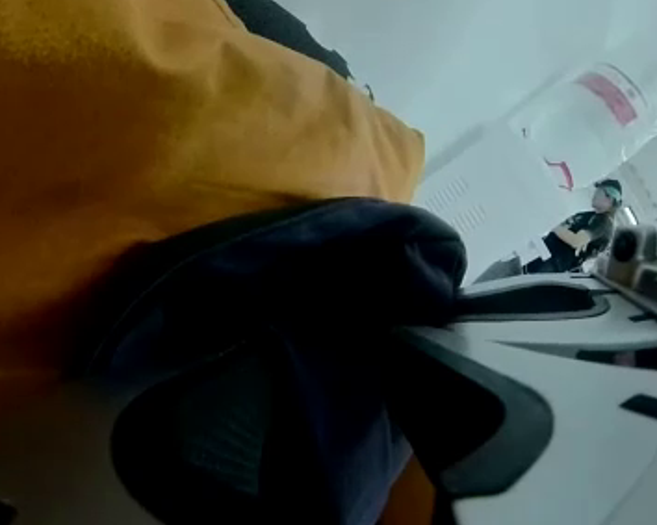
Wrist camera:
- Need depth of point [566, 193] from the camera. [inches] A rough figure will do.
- Looks like 23 inches.
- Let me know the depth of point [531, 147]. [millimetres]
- About 540 millimetres from the camera.
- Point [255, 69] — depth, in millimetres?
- Around 81 millimetres.
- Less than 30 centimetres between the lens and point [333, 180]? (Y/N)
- Y
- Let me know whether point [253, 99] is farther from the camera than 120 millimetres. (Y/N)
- N
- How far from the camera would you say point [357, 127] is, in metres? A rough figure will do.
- About 0.15 metres from the camera.
